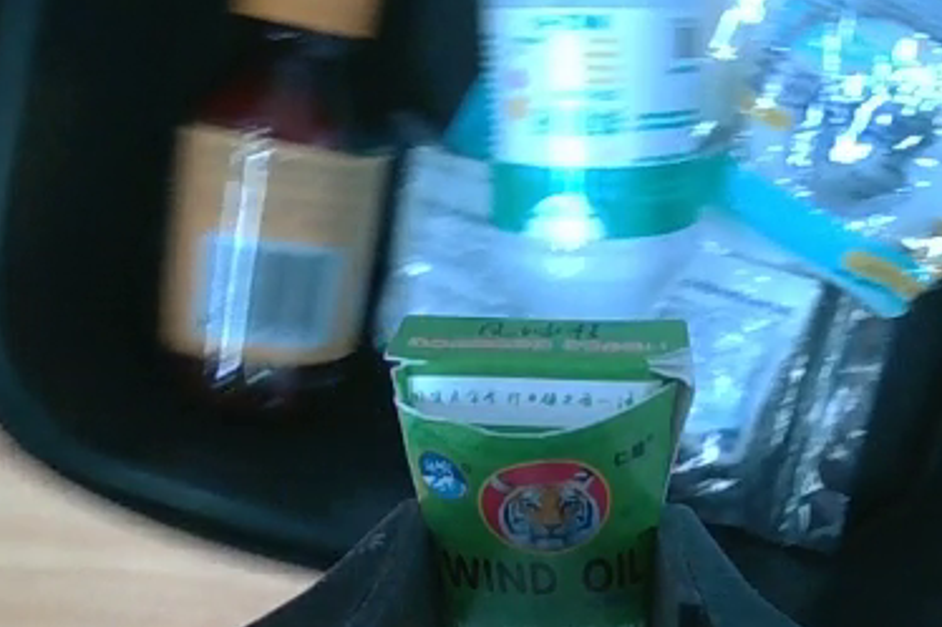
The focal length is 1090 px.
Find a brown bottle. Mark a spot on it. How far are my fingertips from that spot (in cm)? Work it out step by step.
Where the fingertips would meet: at (545, 530), depth ≈ 14.9 cm
Brown bottle: at (275, 210), depth ≈ 22.5 cm
Ahead = object depth - fingertip depth = 22.5 - 14.9 = 7.6 cm
Right of the fingertips ≈ -5.9 cm
Down from the fingertips ≈ -5.6 cm
Straight-line distance = √(ahead² + right² + down²) = √(7.6² + (-5.9)² + (-5.6)²) = 11.1 cm
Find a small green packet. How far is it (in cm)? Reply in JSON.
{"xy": [542, 404], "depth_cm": 12.3}
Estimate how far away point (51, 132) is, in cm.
20.0
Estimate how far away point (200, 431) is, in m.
0.227
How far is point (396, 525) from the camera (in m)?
0.131
